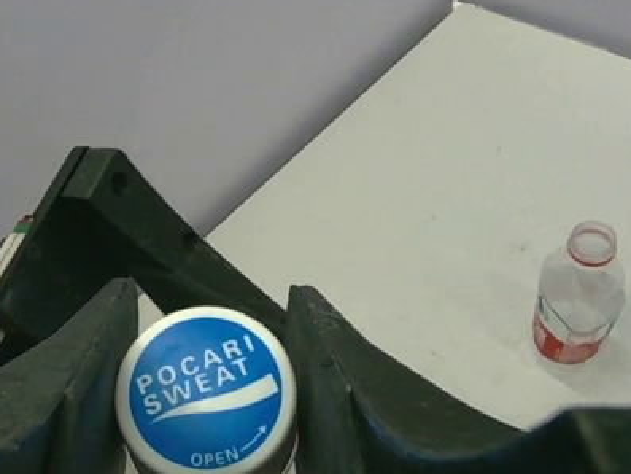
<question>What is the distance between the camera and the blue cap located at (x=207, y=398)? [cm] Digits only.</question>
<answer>10.6</answer>
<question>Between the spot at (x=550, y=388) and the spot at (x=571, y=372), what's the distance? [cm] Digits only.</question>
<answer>2.4</answer>
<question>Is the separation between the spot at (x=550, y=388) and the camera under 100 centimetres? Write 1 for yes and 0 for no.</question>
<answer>1</answer>
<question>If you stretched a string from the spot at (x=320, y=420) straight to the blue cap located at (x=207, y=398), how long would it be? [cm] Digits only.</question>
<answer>1.9</answer>
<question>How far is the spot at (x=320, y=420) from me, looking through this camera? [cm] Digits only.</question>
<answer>9.8</answer>
